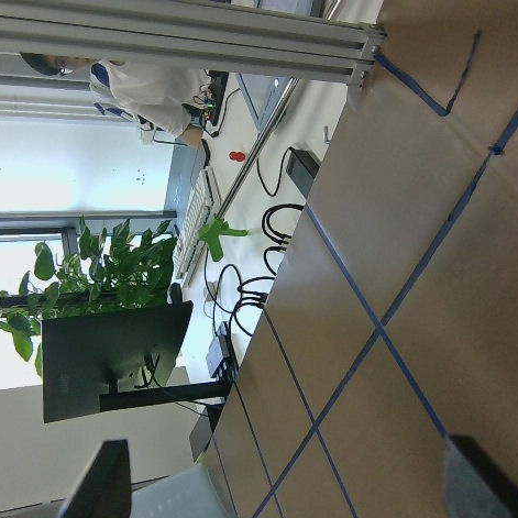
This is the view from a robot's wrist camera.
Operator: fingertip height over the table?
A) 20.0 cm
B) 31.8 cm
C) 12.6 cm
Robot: B
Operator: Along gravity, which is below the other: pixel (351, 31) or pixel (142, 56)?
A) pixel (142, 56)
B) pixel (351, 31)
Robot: B
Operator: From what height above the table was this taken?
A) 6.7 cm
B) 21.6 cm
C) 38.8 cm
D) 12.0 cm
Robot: C
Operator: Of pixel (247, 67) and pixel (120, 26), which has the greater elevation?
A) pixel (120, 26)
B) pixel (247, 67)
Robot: A
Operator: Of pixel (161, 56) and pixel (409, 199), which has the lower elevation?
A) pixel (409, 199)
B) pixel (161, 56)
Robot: A
